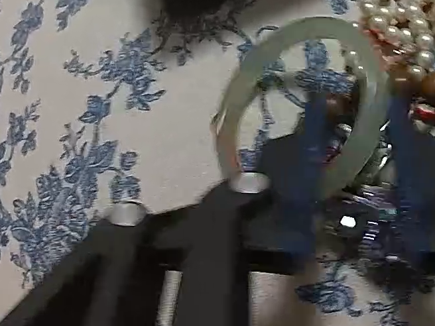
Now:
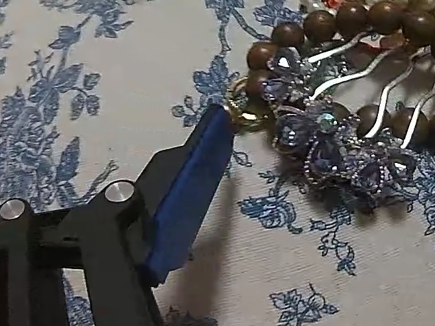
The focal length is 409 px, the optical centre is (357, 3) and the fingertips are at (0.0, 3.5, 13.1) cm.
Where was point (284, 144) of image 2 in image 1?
[340, 230]
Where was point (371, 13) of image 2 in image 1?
[424, 86]
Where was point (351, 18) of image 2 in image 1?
[403, 89]
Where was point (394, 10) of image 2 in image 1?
out of view
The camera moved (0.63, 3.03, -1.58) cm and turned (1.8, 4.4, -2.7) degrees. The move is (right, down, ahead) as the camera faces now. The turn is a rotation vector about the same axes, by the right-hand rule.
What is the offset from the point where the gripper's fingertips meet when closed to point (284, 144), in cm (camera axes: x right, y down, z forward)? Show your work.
In image 1: (340, 230)
Lens distortion: too large to triangulate
Depth ≈ 12.5 cm
Right of the camera ≈ -2.4 cm
Down from the camera ≈ 4.6 cm
From the fingertips = (right, down, depth) - fingertips = (-2.4, 4.6, 12.5) - (0.0, 3.5, 13.1) = (-2.4, 1.1, -0.6) cm
Between the fingers? maybe
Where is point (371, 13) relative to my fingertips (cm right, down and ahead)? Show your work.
In image 1: (424, 86)
Lens distortion: small
Without the rotation = (424, 86) rotated by (-1.8, -4.4, 2.7) degrees = (388, 101)
Parallax in y = 101 - 13 = 88 px
Pixels from centre = 101 - 3 = 98 px
Depth = (focal length · move down - pixels from centre · move ahead) / parallax = (409 · 3.03 - 98 · (-1.58)) / 88 = (1239.27 - (-154.84)) / 88 = 1394.11 / 88 = 15.8 cm
Right of the camera = (x - centre x) · depth / focal length = (371 - 357) · 15.8 / 409 = 0.5 cm
Down from the camera = (y - centre y) · depth / focal length = (13 - 3) · 15.8 / 409 = 0.4 cm
From the fingertips = (right, down, depth) - fingertips = (0.5, 0.4, 15.8) - (0.0, 3.5, 13.1) = (0.5, -3.1, 2.7) cm
Between the fingers? no
